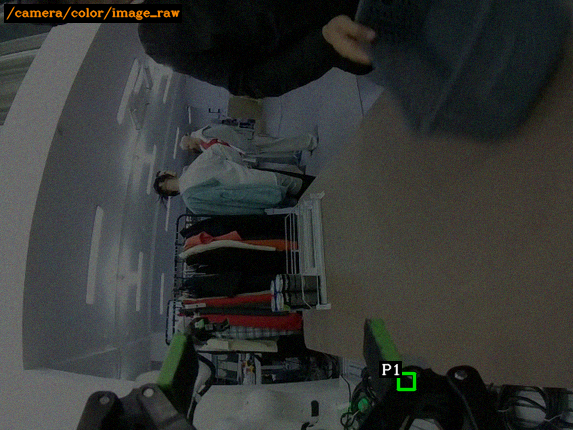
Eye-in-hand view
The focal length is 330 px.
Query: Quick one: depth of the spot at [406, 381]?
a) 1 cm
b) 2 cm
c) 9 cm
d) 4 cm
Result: c
